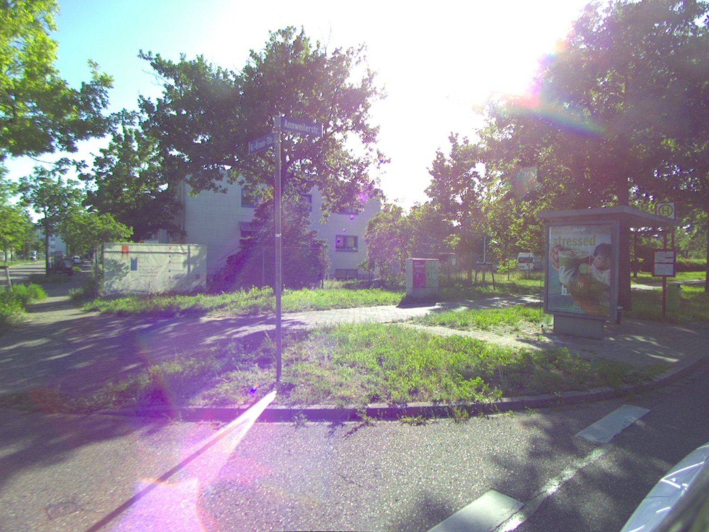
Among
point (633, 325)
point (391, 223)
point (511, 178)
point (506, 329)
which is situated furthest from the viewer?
point (391, 223)

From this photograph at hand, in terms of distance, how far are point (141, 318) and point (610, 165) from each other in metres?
13.1

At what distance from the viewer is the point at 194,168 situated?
538 inches

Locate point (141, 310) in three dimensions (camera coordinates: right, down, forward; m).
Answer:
(-4.82, 0.95, 9.61)

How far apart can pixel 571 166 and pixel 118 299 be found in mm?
13569

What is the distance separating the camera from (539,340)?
8311mm

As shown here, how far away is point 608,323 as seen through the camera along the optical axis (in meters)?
10.8

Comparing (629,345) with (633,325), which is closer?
(629,345)

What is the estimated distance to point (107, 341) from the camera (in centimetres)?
702

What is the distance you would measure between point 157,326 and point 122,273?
648cm

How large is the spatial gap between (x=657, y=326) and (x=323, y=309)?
7.76 m

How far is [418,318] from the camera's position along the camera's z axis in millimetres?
10349

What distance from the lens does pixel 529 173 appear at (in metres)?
16.3

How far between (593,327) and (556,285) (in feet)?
3.38

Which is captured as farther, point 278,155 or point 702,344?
point 702,344

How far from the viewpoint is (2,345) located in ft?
21.7

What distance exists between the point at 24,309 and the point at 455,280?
17723 millimetres

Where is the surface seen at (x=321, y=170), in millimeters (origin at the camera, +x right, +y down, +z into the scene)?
(-1044, -2815, 13435)

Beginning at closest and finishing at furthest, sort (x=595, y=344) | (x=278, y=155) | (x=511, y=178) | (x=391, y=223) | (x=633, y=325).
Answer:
1. (x=278, y=155)
2. (x=595, y=344)
3. (x=633, y=325)
4. (x=511, y=178)
5. (x=391, y=223)

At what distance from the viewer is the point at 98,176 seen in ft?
85.7

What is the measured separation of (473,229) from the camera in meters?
28.5

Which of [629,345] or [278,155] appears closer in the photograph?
[278,155]

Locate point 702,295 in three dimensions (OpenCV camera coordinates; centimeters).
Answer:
(1410, 117, 1903)
